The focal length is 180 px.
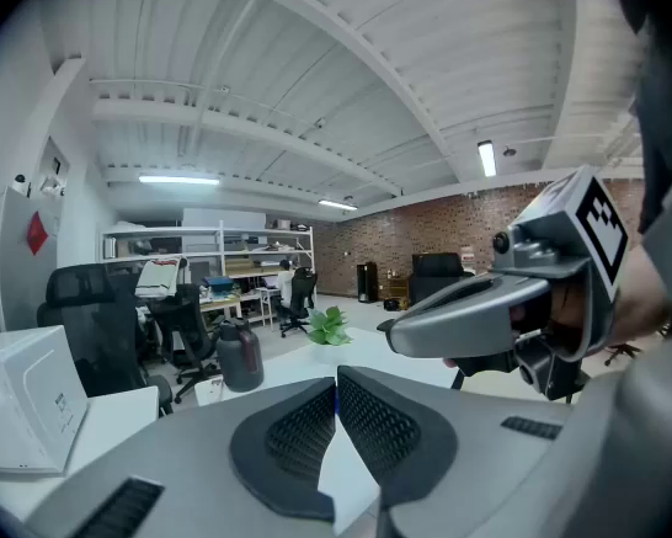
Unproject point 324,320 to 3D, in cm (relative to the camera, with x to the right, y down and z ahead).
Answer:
(-3.8, 16.7, 58.3)

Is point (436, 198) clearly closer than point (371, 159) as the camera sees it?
No

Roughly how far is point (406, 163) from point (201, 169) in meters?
3.641

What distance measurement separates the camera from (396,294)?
4463mm

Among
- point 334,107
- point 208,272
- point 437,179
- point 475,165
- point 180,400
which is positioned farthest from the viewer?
point 437,179

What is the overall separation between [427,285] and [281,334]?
7.849 feet

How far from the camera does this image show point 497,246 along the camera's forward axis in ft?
0.421

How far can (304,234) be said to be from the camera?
404.5 cm

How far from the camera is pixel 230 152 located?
2.319 m

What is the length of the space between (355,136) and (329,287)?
4.678 metres

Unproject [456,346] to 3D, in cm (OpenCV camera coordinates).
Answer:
(7.0, 4.5, 9.3)

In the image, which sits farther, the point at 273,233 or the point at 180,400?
the point at 273,233

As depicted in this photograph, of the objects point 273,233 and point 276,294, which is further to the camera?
point 273,233

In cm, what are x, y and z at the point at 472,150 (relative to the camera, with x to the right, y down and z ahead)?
(227.7, -200.7, 241.8)

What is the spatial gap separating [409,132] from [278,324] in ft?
12.680

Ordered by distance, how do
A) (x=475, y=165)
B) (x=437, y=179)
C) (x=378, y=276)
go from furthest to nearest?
1. (x=378, y=276)
2. (x=437, y=179)
3. (x=475, y=165)

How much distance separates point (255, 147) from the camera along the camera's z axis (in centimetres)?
233.5

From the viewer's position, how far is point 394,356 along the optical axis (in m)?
0.664

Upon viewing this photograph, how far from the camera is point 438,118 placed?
1847mm

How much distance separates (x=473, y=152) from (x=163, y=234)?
211.18 inches

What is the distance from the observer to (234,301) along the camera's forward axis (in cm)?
212.3

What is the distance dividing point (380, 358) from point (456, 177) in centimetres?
448.3

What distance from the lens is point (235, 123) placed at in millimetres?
1659
